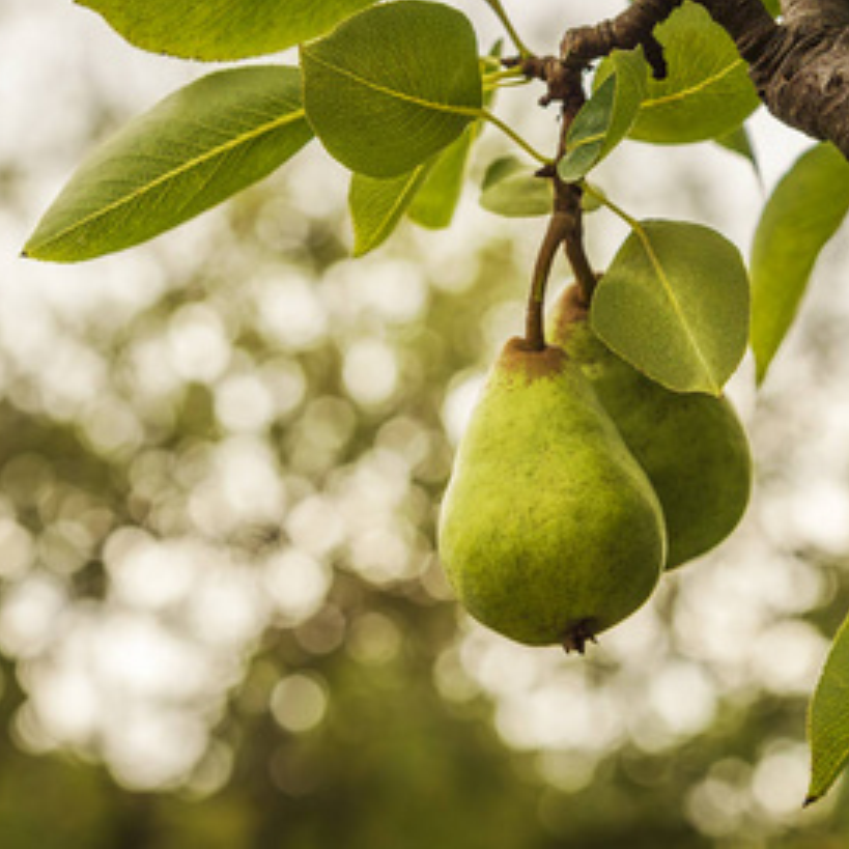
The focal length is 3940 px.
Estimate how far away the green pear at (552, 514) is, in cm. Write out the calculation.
Edge pixels: (551, 346), (551, 646)
True size ~ 8.1 cm
Size in the image = 646 - 346 = 300 px
Depth = focal length * true size / size in the image = 3940 * 8.1 / 300 = 106.4 cm
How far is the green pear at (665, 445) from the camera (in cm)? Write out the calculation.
Edge pixels: (569, 285), (704, 556)
True size ~ 8.5 cm
Size in the image = sqrt((704 - 569)**2 + (556 - 285)**2) = 303 px
Depth = focal length * true size / size in the image = 3940 * 8.5 / 303 = 110.5 cm
